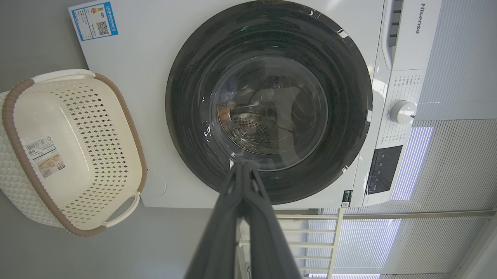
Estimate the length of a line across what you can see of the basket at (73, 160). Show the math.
Real span ≈ 26.1 cm
Edge pixels: (73, 69), (73, 233)
Apparent span = 233 - 69 = 164 px
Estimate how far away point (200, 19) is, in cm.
36.7
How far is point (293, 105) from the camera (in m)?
0.449
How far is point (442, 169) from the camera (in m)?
1.309
